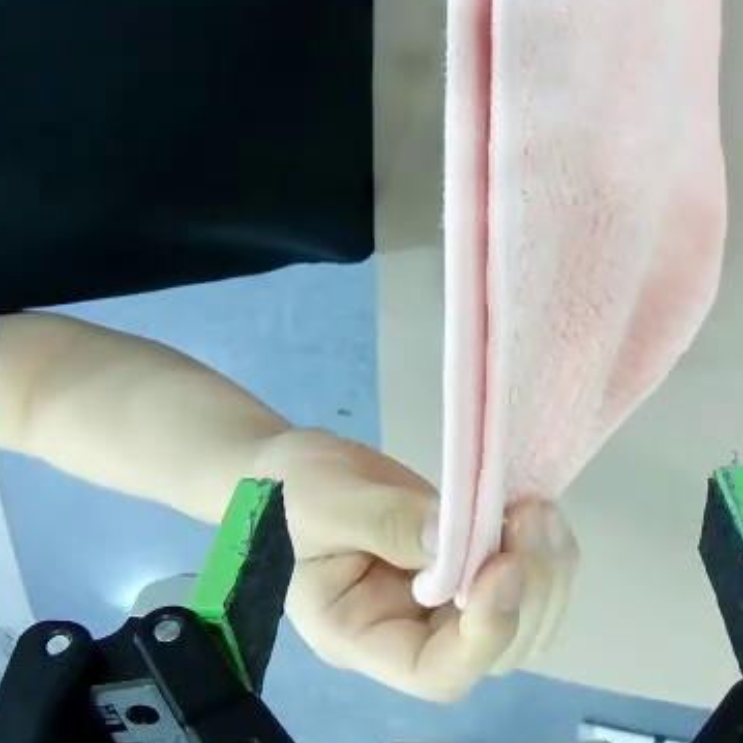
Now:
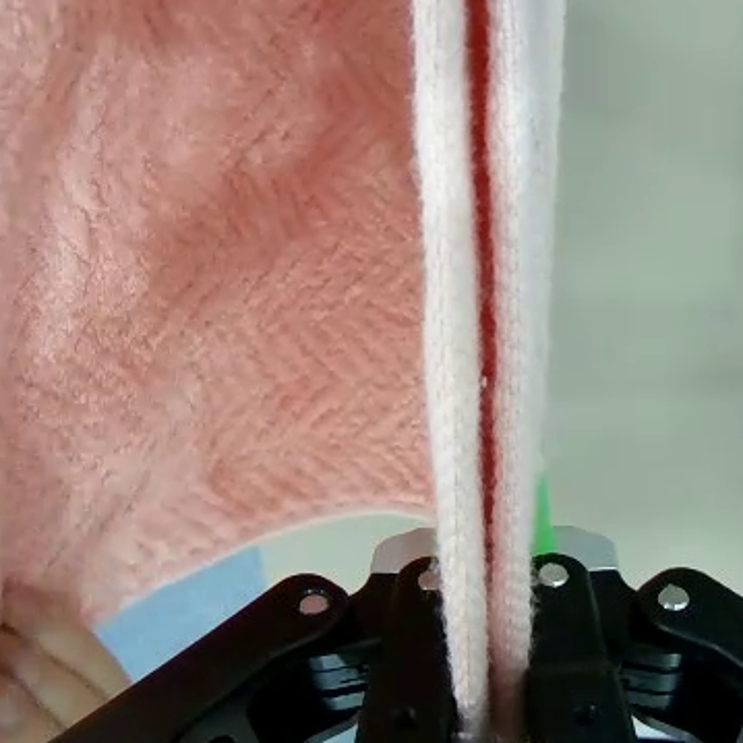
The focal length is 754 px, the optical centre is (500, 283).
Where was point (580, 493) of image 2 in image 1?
[676, 472]
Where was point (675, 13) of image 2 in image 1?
out of view
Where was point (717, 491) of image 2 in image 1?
out of view
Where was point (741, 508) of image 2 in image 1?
out of view
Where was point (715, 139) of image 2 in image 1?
out of view
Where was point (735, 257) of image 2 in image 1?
out of view
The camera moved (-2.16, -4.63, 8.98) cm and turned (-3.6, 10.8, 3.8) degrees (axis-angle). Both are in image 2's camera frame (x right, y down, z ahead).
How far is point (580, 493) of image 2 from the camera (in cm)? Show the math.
Match in image 1: (676, 472)
Lens distortion: small
Without the rotation = (676, 472) rotated by (3.6, -10.8, -3.8) degrees = (540, 411)
Parallax in y = 411 - 493 = -82 px
Pixels from centre = 411 - 283 = 128 px
Depth = (focal length × move down - pixels from centre × move ahead) / parallax = (754 × (-4.63) - 128 × 8.98) / (-82) = (-3491.02 - 1149.44) / (-82) = -4640.46 / (-82) = 56.6 cm
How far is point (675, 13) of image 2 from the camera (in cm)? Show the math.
Match in image 1: out of view, so can't triangulate
Depth by eye ≈ 47.5 cm
